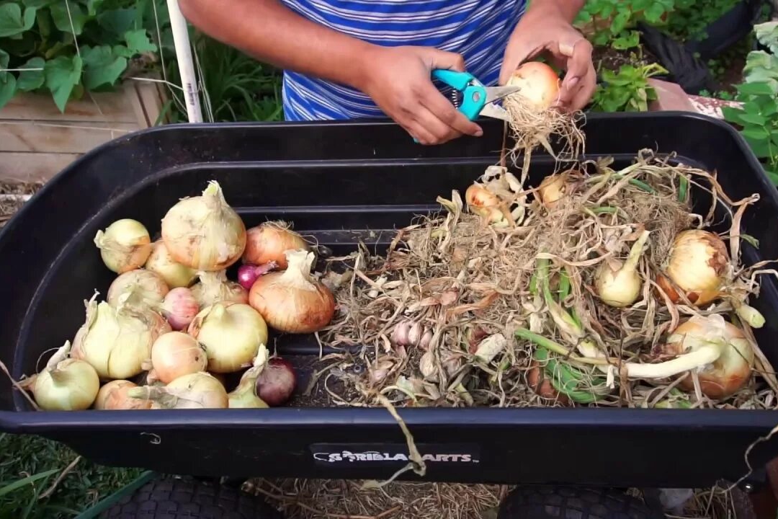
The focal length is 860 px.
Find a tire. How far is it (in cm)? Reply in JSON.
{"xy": [190, 502], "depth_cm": 95.6}
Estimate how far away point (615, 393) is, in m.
0.93
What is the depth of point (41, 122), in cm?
174.0
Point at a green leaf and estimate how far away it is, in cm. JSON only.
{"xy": [63, 78], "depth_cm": 159.6}
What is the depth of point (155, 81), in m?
1.67
